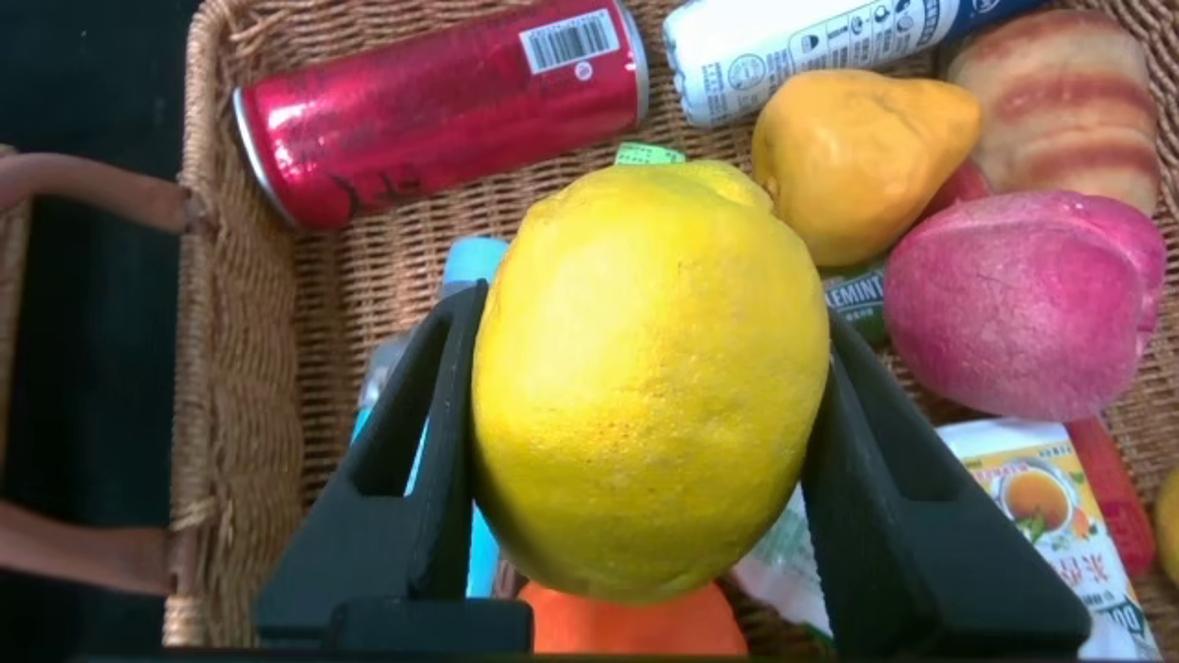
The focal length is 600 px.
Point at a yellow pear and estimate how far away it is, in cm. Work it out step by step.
Pixel: (864, 157)
Opposite edges: (783, 85), (926, 208)
Size in the image = sqrt((926 - 783)^2 + (208 - 85)^2) = 189 px
True size ≈ 6.6 cm
Distance from the camera = focal length * true size / size in the image = 600 * 6.6 / 189 = 21.0 cm
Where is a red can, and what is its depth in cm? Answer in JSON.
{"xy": [431, 111], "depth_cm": 21.9}
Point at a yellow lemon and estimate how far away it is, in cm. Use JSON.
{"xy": [645, 385], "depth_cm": 8.7}
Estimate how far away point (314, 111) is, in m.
0.211
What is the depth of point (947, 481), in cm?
9.1
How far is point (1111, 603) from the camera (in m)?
0.170
